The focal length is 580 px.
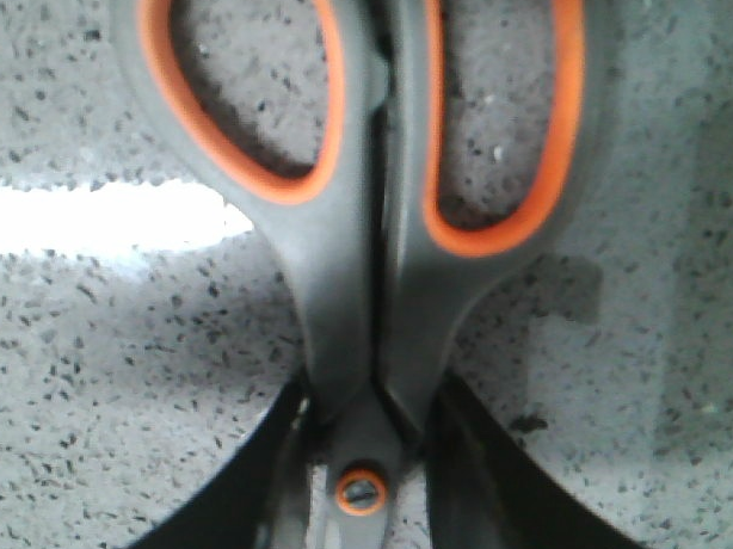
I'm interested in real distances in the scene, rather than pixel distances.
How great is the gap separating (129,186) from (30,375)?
46 mm

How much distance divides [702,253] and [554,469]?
0.185 ft

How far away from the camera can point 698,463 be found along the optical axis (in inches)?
5.23

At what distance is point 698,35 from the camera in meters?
0.10

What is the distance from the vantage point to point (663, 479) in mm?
134

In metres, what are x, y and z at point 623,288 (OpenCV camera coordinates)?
(0.052, 0.003, 0.119)

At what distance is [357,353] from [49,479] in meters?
0.08

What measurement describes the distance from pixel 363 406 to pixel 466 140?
0.05 meters

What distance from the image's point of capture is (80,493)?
0.13 meters

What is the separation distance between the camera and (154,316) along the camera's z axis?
11.9 cm

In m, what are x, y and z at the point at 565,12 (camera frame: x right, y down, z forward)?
(0.033, -0.043, 0.097)

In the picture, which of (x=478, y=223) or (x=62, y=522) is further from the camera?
(x=62, y=522)

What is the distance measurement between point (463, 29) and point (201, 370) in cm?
8.4

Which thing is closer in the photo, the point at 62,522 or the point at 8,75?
the point at 8,75

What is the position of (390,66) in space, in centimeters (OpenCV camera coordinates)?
(0.4, -3.4, 9.6)

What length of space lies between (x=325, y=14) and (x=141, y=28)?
2.9cm

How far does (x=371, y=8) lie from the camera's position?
0.09 m

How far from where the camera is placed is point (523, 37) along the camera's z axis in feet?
0.34

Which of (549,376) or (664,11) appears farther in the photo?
(549,376)

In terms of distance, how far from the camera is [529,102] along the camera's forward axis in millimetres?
106

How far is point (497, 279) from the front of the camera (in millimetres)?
106
